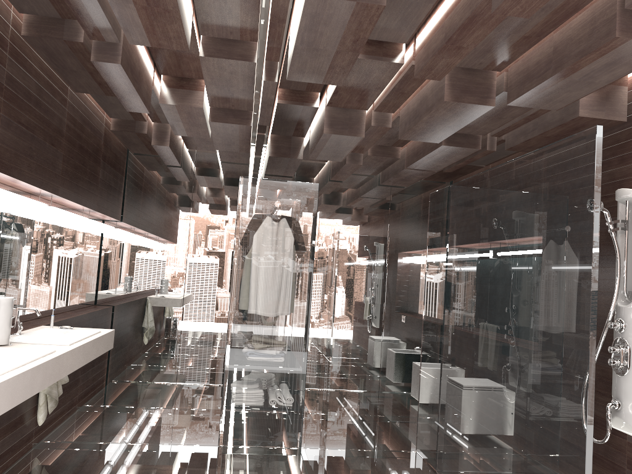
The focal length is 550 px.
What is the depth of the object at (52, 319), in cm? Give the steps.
Opposite edges: (53, 308), (51, 328)
True span ≈ 13.3 cm
Span in the image = sqrt((53 - 51)^2 + (328 - 308)^2) = 20 px
Distance = focal length * true span / span in the image = 550 * 13.3 / 20 = 365.8 cm
